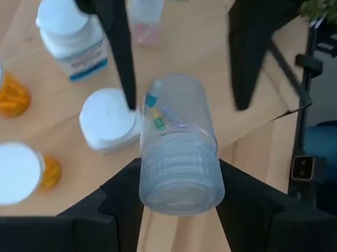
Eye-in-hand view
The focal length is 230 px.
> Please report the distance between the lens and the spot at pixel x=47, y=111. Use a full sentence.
Relative to the camera, the spot at pixel x=47, y=111 sits at a depth of 23.8 cm.
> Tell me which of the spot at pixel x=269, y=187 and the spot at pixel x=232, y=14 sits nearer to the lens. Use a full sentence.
Of the spot at pixel x=269, y=187 and the spot at pixel x=232, y=14, the lower depth value goes to the spot at pixel x=269, y=187.
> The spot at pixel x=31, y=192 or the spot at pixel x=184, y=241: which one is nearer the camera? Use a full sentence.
Between the spot at pixel x=31, y=192 and the spot at pixel x=184, y=241, the lens is nearest to the spot at pixel x=31, y=192.
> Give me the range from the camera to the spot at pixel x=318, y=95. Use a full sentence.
Relative to the camera, the spot at pixel x=318, y=95 sits at a depth of 119.5 cm.
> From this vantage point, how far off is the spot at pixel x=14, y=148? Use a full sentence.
The z-distance from the camera to the spot at pixel x=14, y=148 is 16.2 cm.
